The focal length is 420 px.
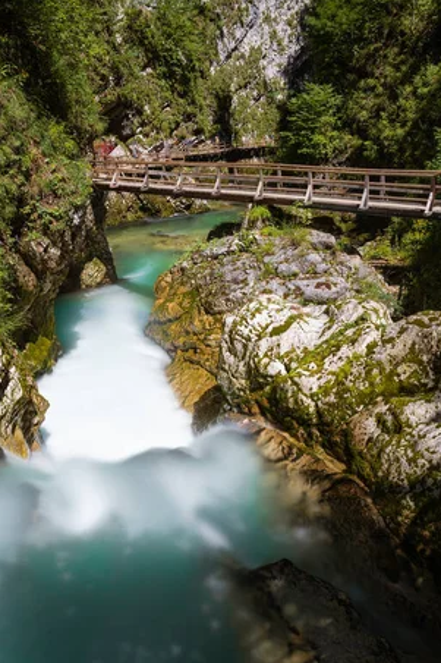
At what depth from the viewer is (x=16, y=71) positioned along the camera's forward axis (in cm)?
902

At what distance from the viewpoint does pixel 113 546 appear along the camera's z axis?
196 inches

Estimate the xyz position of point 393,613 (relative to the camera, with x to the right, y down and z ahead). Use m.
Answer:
(1.65, 2.71, 4.12)

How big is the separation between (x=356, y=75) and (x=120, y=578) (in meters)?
20.0

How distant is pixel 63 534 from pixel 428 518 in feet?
13.5

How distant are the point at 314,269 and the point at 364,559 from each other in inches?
268

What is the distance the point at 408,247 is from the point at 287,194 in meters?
3.82

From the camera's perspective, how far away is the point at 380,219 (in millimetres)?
14972

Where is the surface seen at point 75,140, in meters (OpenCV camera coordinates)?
(-4.11, -5.41, 11.53)

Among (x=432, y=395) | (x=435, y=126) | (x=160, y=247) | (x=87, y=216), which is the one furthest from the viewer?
(x=160, y=247)

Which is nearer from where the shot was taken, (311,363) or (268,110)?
(311,363)

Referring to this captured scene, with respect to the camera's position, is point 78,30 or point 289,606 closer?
point 289,606

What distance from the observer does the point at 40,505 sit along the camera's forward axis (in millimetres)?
5289

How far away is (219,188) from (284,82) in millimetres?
22171

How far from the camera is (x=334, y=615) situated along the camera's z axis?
389 centimetres

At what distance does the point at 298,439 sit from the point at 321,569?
179cm

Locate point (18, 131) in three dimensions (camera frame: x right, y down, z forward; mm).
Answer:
(-3982, -3936, 7957)

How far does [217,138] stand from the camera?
2788cm

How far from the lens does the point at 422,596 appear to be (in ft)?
13.7

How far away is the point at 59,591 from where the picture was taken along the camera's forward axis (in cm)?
430

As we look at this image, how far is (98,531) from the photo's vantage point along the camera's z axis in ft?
16.9

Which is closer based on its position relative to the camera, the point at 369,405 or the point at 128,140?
the point at 369,405

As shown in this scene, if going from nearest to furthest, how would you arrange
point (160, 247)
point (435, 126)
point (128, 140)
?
point (435, 126)
point (160, 247)
point (128, 140)
